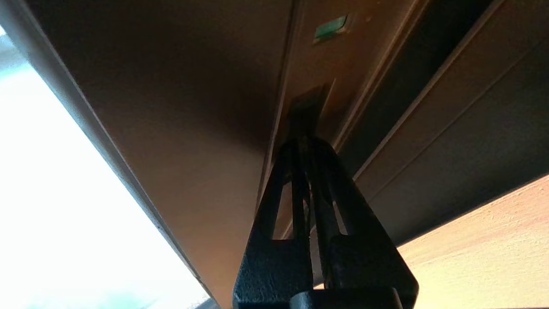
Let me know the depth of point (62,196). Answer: about 115.9 cm
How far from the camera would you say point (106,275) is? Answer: about 106.7 cm
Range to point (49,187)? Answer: about 116.6 cm
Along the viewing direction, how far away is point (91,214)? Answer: about 114.7 cm
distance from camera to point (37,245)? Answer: about 107.3 cm
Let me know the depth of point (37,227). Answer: about 109.9 cm
